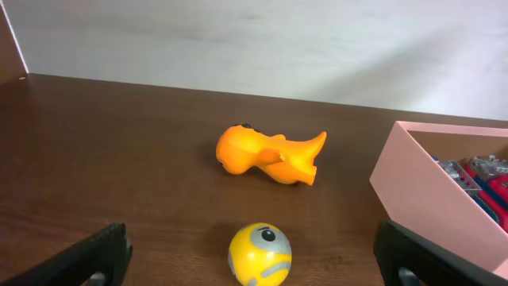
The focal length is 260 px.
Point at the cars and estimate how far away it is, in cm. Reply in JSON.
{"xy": [484, 179], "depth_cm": 33.2}
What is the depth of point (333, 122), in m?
0.536
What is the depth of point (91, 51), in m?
0.578
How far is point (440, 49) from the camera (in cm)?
54.7
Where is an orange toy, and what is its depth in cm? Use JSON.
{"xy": [270, 155], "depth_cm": 33.0}
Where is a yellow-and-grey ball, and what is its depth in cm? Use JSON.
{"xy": [259, 254], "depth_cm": 21.0}
